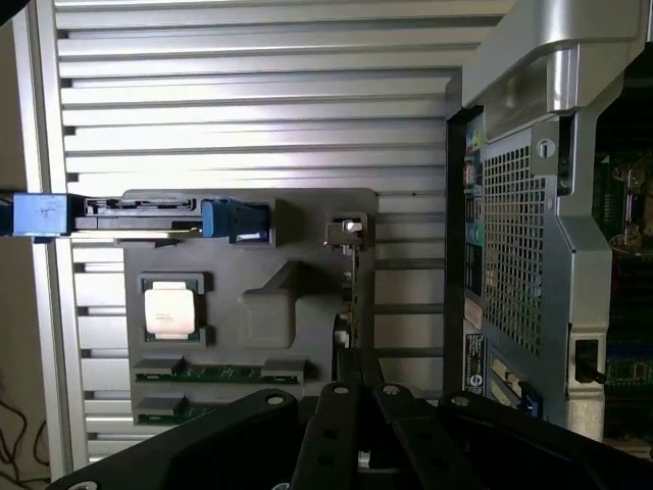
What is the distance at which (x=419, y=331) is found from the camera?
0.351 meters

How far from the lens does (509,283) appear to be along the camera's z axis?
0.242m

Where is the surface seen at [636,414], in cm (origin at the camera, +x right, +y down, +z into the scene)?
(25.6, 13.6, 32.8)

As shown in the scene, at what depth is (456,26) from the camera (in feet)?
1.068

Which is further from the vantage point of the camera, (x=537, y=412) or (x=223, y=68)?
(x=223, y=68)

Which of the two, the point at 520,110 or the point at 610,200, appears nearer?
the point at 520,110

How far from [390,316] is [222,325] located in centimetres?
14.6

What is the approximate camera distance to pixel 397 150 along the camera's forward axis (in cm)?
33.9

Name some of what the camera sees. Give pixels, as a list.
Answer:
- gpu [349,281]

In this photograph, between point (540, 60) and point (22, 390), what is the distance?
65.56 inches

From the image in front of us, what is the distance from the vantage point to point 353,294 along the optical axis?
26.8 centimetres

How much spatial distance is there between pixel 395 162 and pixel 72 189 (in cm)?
28.5

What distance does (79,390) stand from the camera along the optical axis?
0.369 metres

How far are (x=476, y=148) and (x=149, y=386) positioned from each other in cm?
33.4

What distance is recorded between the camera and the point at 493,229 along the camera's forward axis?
26.9 centimetres

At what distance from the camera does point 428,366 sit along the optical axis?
0.353 metres

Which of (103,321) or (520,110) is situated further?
(103,321)

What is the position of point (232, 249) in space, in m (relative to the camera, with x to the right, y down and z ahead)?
(-0.079, 0.000, 0.341)
